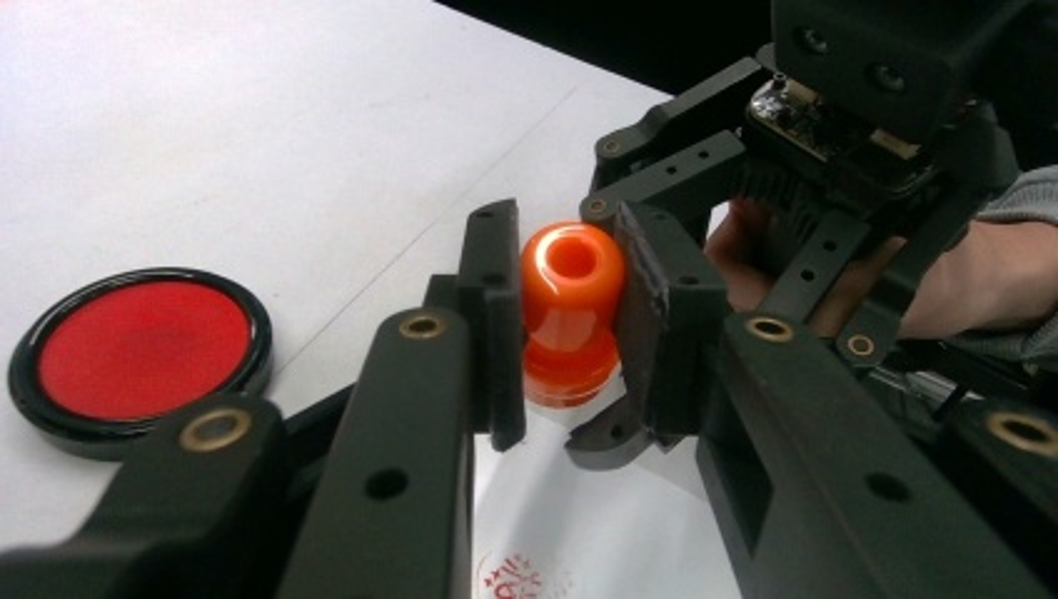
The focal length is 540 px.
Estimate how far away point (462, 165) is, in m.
0.304
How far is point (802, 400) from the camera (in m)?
0.063
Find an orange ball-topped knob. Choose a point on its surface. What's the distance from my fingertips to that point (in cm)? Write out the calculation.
Where the fingertips would meet: at (553, 276), depth ≈ 10.8 cm
Orange ball-topped knob: at (570, 255), depth ≈ 10.5 cm
Ahead = object depth - fingertip depth = 10.5 - 10.8 = -0.3 cm
Right of the fingertips ≈ 0.3 cm
Down from the fingertips ≈ -0.4 cm
Straight-line distance = sqrt(ahead^2 + right^2 + down^2) = sqrt((-0.3)^2 + 0.3^2 + (-0.4)^2) = 0.6 cm
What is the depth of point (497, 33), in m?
0.457
